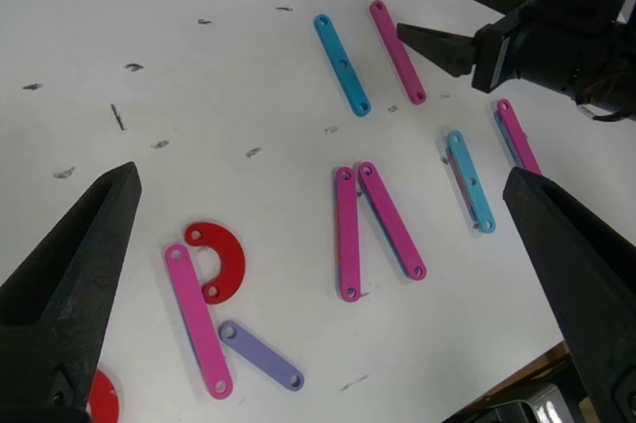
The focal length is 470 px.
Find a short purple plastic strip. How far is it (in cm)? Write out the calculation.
Pixel: (236, 337)
Edge pixels: (221, 326), (302, 386)
Span in the image = √((302 − 221)² + (386 − 326)²) = 101 px
Real span ≈ 9.0 cm
Distance from the camera = focal length × real span / span in the image = 470 × 9.0 / 101 = 41.9 cm
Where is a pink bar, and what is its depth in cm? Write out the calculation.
Pixel: (346, 212)
Edge pixels: (344, 167), (350, 301)
Span in the image = √((350 − 344)² + (301 − 167)²) = 134 px
Real span ≈ 13.1 cm
Distance from the camera = focal length × real span / span in the image = 470 × 13.1 / 134 = 45.9 cm
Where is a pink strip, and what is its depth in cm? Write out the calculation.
Pixel: (187, 289)
Edge pixels: (172, 245), (224, 397)
Span in the image = √((224 − 172)² + (397 − 245)²) = 161 px
Real span ≈ 13.0 cm
Distance from the camera = focal length × real span / span in the image = 470 × 13.0 / 161 = 38.0 cm
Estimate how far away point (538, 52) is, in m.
0.38
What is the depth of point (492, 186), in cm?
54.4
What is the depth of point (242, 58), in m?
0.47
